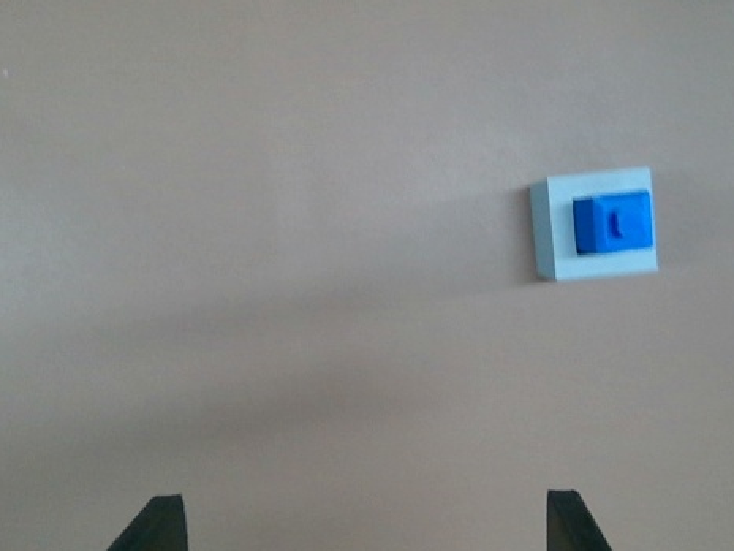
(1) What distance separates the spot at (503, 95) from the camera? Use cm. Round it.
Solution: 60 cm.
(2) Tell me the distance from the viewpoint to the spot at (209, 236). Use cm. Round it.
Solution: 62 cm.
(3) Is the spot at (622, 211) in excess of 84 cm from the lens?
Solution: No.
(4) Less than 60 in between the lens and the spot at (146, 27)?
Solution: Yes.
